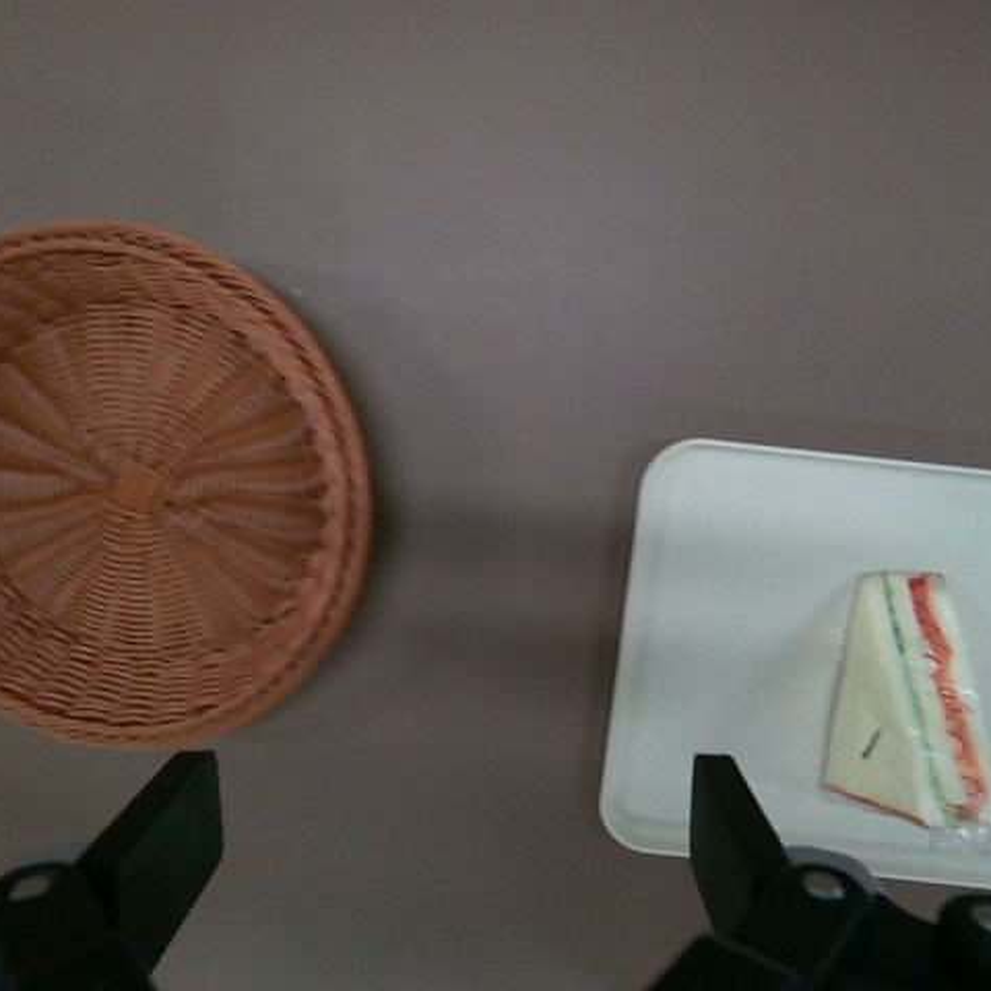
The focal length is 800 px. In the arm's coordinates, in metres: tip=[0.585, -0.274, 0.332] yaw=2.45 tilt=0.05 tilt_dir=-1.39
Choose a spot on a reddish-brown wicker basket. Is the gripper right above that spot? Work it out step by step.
Reddish-brown wicker basket: at (114, 480)
Where the gripper would land: (519, 520)
Error right in the image: about -0.241 m
Error up in the image: about 0.029 m
Image right, in the arm's axes = (cos(yaw), sin(yaw)) = (cos(2.45), sin(2.45)) = (-0.770, 0.638)
Image up, in the arm's axes = (-sin(yaw), cos(yaw)) = (-0.638, -0.770)
Move = error right * image right + error up * image up = -0.241 * (-0.770, 0.638) + 0.029 * (-0.638, -0.770) = (0.167, -0.176) m
New position = tip + move = (0.585, -0.274) + (0.167, -0.176) = (0.752, -0.450) m
Distance to move = sqrt(0.167^2 + (-0.176)^2) = 0.243 m
Lined up (within 0.02 m)? 0.243 >= 0.02, so no
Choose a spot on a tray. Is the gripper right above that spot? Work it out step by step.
Tray: at (723, 601)
Where the gripper would land: (519, 520)
Error right in the image: about 0.124 m
Error up in the image: about -0.051 m
Image right, in the arm's axes = (cos(yaw), sin(yaw)) = (cos(2.45), sin(2.45)) = (-0.770, 0.638)
Image up, in the arm's axes = (-sin(yaw), cos(yaw)) = (-0.638, -0.770)
Move = error right * image right + error up * image up = 0.124 * (-0.770, 0.638) + (-0.051) * (-0.638, -0.770) = (-0.063, 0.118) m
New position = tip + move = (0.585, -0.274) + (-0.063, 0.118) = (0.522, -0.156) m
Distance to move = sqrt((-0.063)^2 + 0.118^2) = 0.134 m
Lined up (within 0.02 m)? 0.134 >= 0.02, so no
